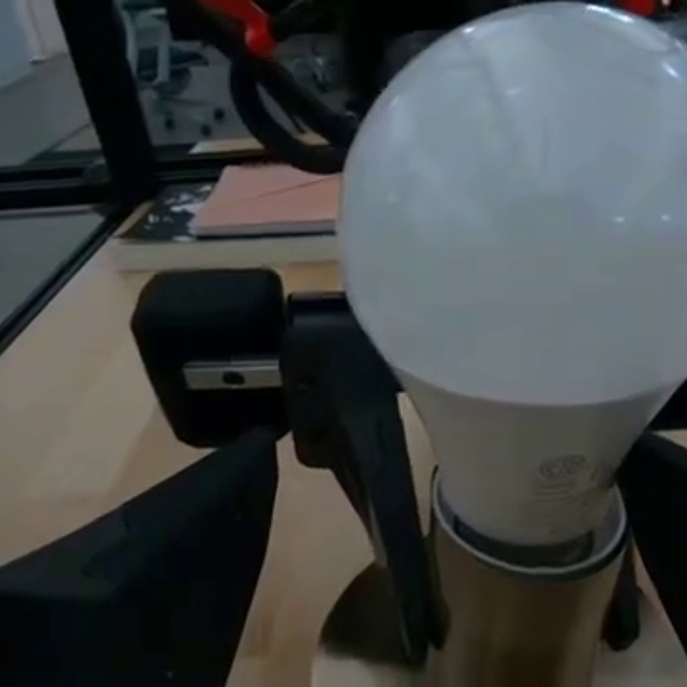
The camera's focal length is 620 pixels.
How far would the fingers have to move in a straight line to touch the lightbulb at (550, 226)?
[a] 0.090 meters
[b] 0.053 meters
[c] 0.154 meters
b

